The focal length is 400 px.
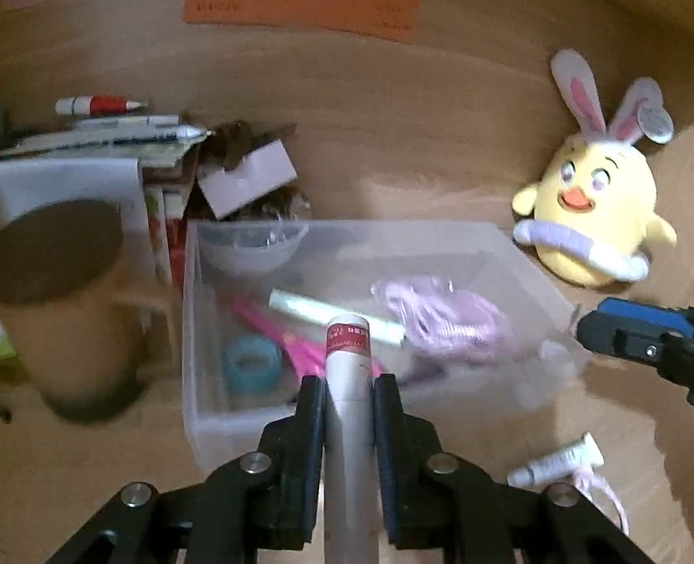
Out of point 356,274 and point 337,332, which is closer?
point 337,332

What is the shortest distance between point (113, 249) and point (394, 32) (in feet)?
0.98

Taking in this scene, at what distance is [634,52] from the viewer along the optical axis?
367mm

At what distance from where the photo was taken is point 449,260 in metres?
0.35

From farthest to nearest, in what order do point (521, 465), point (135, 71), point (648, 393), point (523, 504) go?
point (648, 393), point (135, 71), point (521, 465), point (523, 504)

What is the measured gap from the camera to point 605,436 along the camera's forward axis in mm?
248

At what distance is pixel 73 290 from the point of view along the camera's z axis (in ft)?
0.49

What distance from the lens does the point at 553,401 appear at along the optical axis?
0.27 meters

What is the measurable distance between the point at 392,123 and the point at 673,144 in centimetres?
35.0

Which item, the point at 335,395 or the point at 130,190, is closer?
the point at 335,395

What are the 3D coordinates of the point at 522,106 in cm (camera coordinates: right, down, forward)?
(20.2, -20.5, 39.1)

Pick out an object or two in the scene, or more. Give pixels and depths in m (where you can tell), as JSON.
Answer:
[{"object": "red-banded cap", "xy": [347, 338]}, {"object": "clear plastic bin", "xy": [486, 239]}, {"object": "brown mug", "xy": [56, 310], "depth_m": 0.145}]

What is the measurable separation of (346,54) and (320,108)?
2.25 inches

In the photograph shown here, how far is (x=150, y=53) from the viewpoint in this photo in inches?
10.10

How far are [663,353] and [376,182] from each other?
12.88 inches

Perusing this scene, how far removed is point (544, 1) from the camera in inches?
12.27

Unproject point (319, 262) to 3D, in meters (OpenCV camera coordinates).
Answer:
(-0.022, -0.015, 0.309)

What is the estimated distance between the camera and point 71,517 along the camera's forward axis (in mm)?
150
